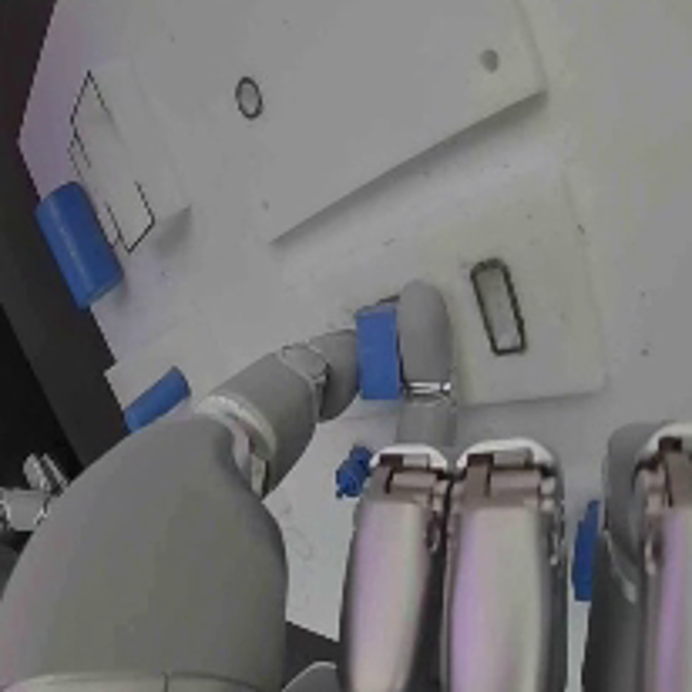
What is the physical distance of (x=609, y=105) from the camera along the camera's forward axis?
97 millimetres

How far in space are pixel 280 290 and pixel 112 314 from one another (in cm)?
18.8

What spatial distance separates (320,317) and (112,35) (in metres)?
0.153

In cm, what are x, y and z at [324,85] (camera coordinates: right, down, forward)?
(-0.6, -6.3, 13.2)

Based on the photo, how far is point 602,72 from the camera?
9.5 centimetres

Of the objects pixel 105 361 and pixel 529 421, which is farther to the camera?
pixel 105 361

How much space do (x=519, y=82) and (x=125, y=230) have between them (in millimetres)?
186

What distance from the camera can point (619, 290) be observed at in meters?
0.113

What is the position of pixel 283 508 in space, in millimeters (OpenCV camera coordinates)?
(-38, 79, 268)

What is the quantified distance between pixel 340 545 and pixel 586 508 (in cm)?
14.6

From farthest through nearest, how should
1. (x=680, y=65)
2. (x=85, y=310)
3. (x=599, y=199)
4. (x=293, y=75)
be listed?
(x=85, y=310) → (x=293, y=75) → (x=599, y=199) → (x=680, y=65)

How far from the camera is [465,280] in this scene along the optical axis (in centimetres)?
13.1

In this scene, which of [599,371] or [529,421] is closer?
[599,371]

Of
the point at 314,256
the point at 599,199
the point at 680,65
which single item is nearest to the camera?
the point at 680,65

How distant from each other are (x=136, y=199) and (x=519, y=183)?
163mm

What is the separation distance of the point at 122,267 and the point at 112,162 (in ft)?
0.269

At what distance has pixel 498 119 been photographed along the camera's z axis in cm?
11.5

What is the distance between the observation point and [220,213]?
0.193 meters

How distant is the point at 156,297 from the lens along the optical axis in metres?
0.257

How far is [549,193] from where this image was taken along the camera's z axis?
0.109m

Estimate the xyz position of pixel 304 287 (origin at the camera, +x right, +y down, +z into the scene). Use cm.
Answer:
(-1.6, -1.8, 17.1)

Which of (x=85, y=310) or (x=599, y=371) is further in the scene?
(x=85, y=310)

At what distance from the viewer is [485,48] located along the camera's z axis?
102 millimetres
